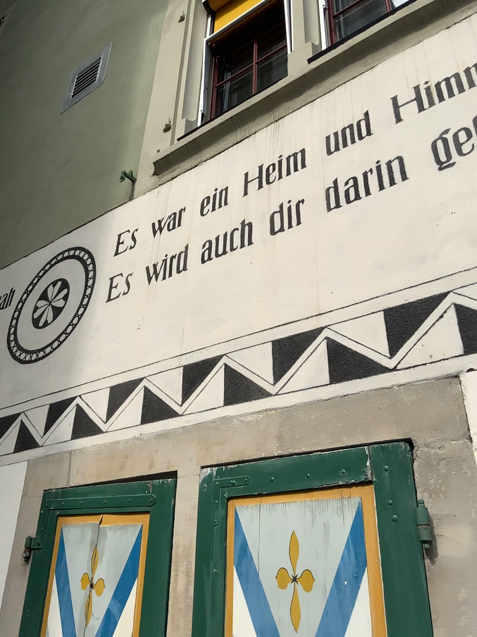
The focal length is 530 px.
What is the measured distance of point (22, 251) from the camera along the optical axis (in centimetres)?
343

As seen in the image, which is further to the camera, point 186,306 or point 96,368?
point 96,368

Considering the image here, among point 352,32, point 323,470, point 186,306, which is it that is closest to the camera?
point 323,470

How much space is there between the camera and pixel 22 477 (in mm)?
2314

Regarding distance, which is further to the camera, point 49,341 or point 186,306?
point 49,341

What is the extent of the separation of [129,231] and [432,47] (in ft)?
5.08

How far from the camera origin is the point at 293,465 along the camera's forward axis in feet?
5.25

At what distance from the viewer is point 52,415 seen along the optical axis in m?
2.38

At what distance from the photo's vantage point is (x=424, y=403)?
145 cm

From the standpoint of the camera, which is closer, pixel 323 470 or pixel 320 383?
pixel 323 470

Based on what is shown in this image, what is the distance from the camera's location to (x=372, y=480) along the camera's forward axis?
144 cm

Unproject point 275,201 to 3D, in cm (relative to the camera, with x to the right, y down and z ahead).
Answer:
(15, -44, 211)

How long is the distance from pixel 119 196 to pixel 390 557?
2240mm

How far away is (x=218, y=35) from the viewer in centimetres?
328

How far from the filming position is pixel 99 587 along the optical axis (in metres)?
1.83

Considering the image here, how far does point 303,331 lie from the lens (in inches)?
69.8

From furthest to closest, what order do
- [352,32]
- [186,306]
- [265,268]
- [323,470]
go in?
1. [352,32]
2. [186,306]
3. [265,268]
4. [323,470]

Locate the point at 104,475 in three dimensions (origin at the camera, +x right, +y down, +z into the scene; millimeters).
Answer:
(-514, 629, 2047)

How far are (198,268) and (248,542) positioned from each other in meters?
1.09

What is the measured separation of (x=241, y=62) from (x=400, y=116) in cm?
159

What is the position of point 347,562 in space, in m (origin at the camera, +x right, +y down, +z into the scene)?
(0.29, 0.65, 1.39)

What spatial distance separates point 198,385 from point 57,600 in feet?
3.02

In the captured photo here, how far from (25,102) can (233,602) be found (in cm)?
442
